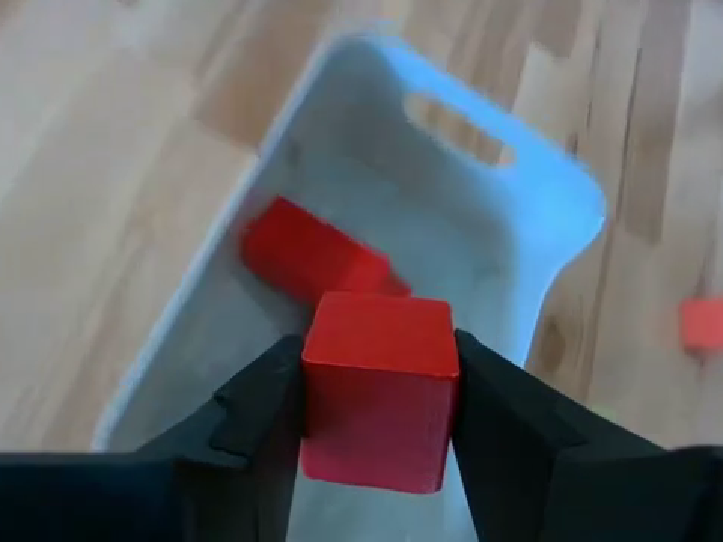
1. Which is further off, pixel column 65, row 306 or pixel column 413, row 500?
Pixel column 413, row 500, it's more distant.
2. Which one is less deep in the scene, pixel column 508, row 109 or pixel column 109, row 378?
Pixel column 109, row 378 is closer.
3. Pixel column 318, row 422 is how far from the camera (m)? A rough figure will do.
0.09 m or so.
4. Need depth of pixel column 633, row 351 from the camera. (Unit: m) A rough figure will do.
I'd estimate 0.31 m.
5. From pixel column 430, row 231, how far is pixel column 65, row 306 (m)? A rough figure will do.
I get 0.19 m.
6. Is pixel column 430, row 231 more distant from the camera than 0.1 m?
yes
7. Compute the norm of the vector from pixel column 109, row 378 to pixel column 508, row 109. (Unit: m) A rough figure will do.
They're about 0.28 m apart.
